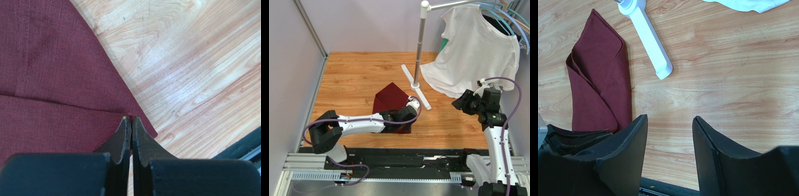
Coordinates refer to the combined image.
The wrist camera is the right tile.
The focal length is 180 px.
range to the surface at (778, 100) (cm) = 25.8
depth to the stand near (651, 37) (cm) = 34.6
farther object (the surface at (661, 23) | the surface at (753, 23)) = surface at (661, 23)
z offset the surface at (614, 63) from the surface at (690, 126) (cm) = 9.2
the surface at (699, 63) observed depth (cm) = 31.9
